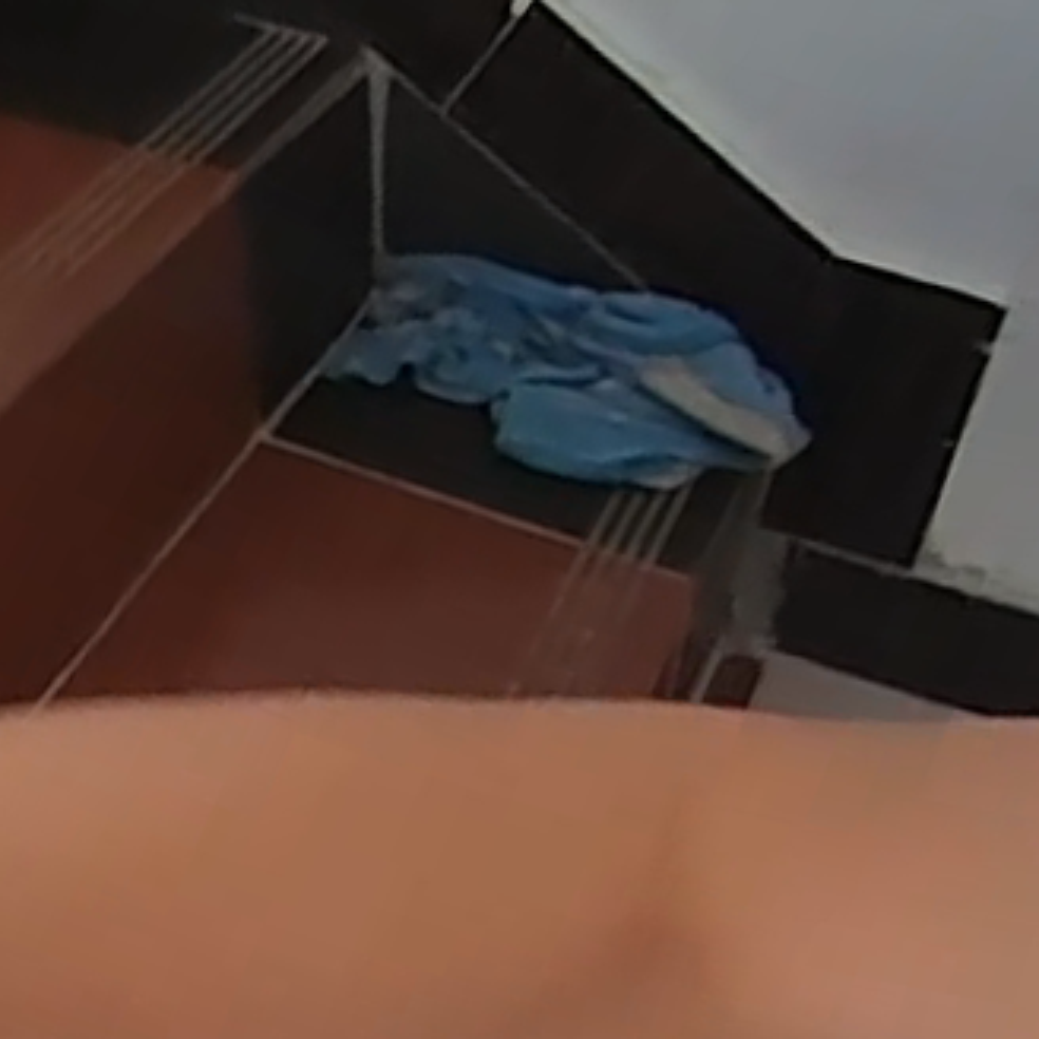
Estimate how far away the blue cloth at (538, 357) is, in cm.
114.6
